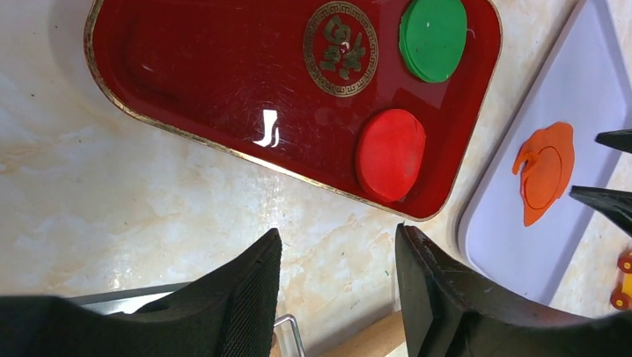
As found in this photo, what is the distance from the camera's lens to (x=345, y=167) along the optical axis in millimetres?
246

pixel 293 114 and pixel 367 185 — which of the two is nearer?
pixel 293 114

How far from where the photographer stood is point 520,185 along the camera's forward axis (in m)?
0.36

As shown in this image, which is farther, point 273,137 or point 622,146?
point 622,146

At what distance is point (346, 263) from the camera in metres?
0.27

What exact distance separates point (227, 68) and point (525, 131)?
29.0 centimetres

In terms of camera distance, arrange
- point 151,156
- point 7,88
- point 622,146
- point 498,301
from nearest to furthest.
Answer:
point 498,301, point 7,88, point 151,156, point 622,146

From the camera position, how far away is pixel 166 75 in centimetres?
18.5

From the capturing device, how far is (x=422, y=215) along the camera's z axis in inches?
10.63

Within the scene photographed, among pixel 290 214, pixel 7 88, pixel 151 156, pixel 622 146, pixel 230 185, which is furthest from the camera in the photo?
pixel 622 146

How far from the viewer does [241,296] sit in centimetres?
8.5

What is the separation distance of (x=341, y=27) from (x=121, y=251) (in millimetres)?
171

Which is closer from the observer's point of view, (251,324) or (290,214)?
(251,324)

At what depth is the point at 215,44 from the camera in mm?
194

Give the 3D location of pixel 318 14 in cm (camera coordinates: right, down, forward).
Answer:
(0.2, -9.4, 21.9)

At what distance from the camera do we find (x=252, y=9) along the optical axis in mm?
200

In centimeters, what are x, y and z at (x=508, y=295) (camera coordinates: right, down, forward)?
(4.4, 2.7, 8.3)

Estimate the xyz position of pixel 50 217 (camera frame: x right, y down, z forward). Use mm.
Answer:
(-115, 17, 172)

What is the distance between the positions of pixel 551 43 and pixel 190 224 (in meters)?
0.36

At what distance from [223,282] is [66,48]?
0.14 m

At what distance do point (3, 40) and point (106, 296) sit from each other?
0.12m

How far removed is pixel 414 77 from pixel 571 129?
0.823ft

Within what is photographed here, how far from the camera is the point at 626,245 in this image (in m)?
0.57
